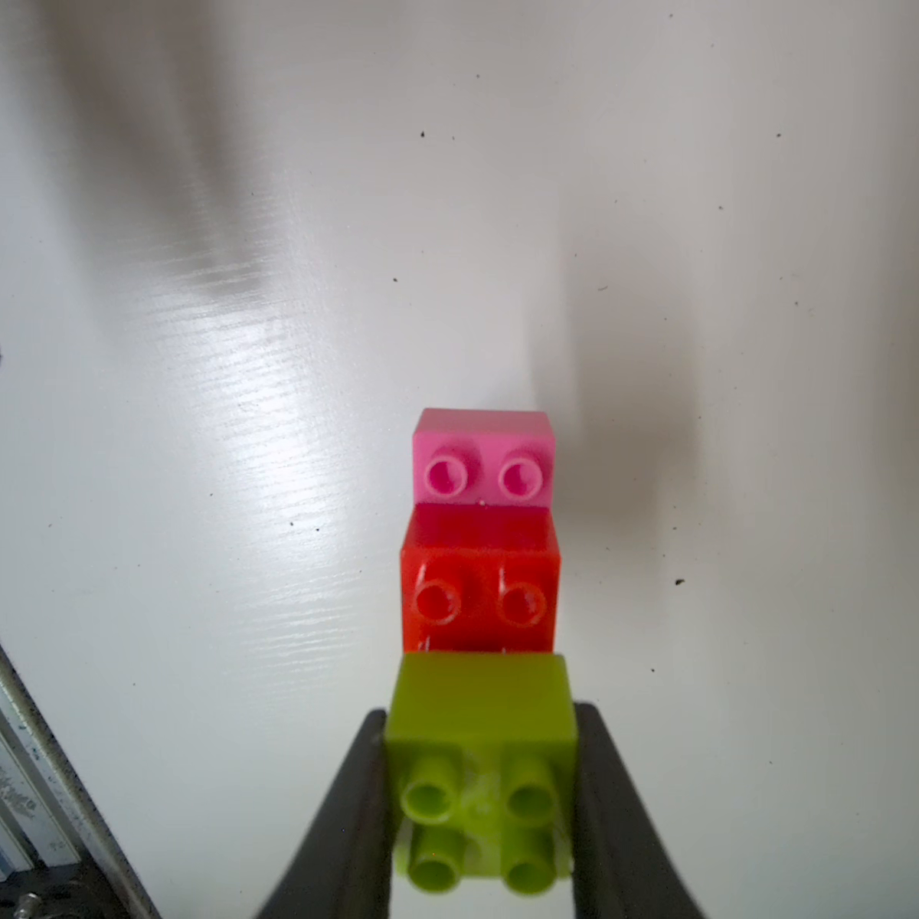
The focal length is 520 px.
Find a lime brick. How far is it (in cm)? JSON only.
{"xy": [479, 729], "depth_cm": 8.0}
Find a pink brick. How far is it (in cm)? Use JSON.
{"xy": [484, 454], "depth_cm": 11.0}
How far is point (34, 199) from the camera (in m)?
0.183
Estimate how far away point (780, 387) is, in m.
0.206
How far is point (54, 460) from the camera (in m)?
0.216
